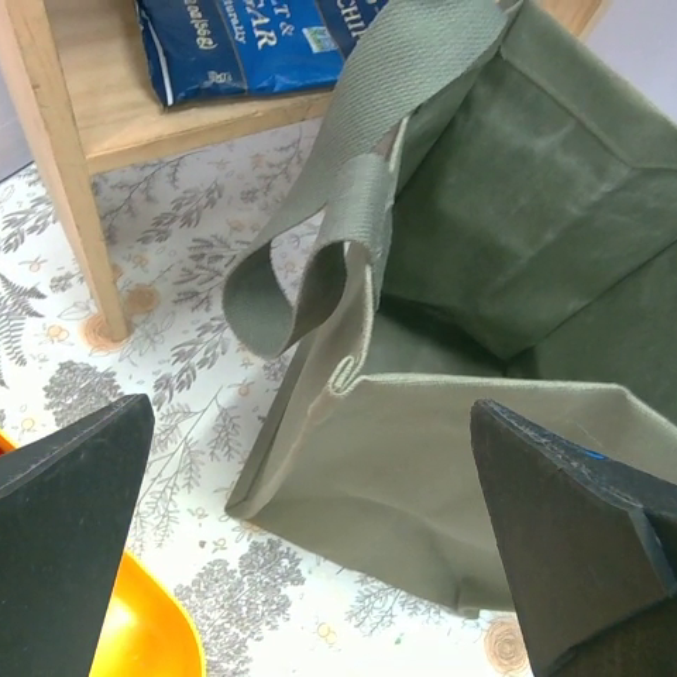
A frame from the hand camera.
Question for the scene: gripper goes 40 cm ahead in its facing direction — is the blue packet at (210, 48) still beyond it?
Nope
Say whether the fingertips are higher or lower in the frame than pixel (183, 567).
In the frame, the fingertips appear higher than pixel (183, 567).
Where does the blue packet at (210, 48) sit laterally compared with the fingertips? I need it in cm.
About 5.8 cm to the left.
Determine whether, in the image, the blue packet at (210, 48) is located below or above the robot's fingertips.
The blue packet at (210, 48) appears above the robot's fingertips in the image.
